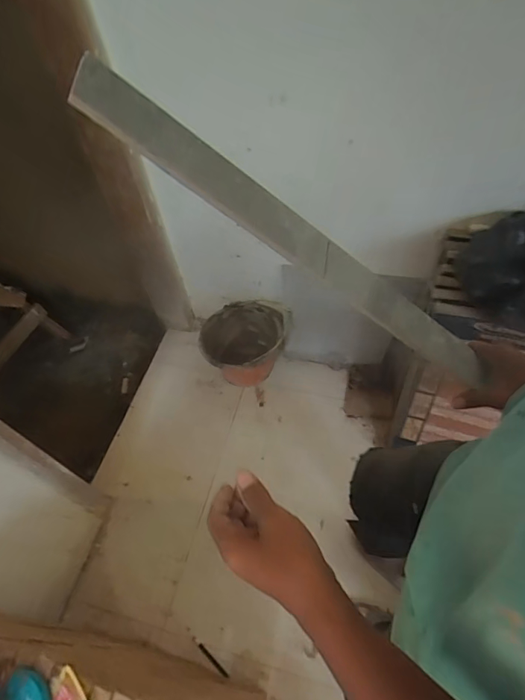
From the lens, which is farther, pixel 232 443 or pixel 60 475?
pixel 232 443

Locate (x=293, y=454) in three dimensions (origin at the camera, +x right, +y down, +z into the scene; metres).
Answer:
(0.101, 0.338, 1.399)

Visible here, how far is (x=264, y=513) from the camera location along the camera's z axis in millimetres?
357

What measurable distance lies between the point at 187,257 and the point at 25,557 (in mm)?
950

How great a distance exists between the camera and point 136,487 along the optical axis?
1.401 metres

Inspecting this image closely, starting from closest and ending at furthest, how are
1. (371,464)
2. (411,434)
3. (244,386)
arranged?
(371,464) < (411,434) < (244,386)

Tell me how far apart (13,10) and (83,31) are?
0.171m

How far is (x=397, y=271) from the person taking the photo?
124.5 centimetres

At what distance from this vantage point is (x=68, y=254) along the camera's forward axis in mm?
1837

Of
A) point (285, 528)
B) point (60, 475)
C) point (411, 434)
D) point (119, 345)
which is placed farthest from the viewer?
point (119, 345)

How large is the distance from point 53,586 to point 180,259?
3.335ft

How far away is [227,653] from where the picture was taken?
112.7cm

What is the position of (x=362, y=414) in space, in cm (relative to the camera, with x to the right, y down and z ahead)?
(33.9, 21.8, 145.4)

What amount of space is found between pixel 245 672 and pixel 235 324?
1.020 metres

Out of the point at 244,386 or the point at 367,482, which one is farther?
the point at 244,386

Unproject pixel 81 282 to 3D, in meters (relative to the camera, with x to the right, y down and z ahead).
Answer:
(-0.797, -0.298, 1.897)

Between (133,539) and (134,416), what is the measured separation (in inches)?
16.67

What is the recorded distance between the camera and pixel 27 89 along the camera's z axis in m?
1.196

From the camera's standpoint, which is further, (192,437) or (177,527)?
(192,437)

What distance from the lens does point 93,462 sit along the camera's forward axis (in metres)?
1.931

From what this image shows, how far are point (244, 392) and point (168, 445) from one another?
0.318m

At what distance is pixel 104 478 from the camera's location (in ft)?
4.615

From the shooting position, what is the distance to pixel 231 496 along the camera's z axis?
42.1cm
